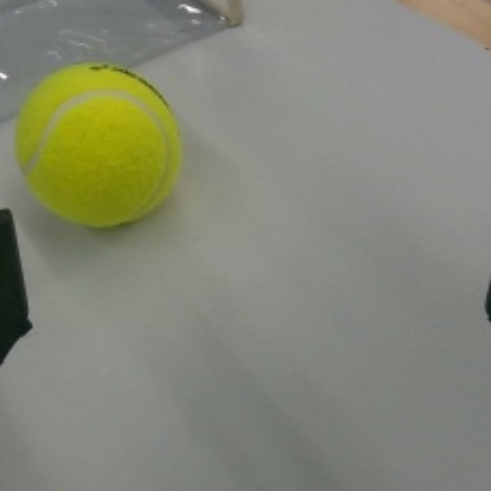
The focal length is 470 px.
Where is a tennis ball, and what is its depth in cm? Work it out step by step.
Location: (96, 130)
Edges: (16, 144), (178, 144)
Span in the image = 178 - 16 = 162 px
Real span ≈ 6.2 cm
Distance = focal length × real span / span in the image = 470 × 6.2 / 162 = 18.0 cm
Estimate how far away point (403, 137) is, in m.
0.26
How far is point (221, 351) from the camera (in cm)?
18.1
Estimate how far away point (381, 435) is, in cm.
16.5
